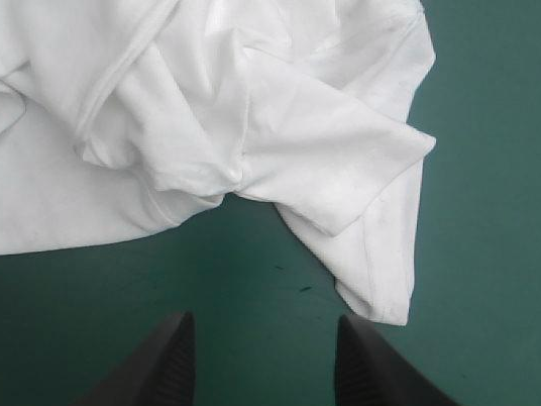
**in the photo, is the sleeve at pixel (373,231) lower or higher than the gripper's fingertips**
higher

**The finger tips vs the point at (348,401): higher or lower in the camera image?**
higher

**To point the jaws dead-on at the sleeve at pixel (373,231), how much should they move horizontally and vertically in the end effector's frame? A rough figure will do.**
59 mm right, then 27 mm down

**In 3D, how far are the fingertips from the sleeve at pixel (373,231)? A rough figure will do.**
157 mm

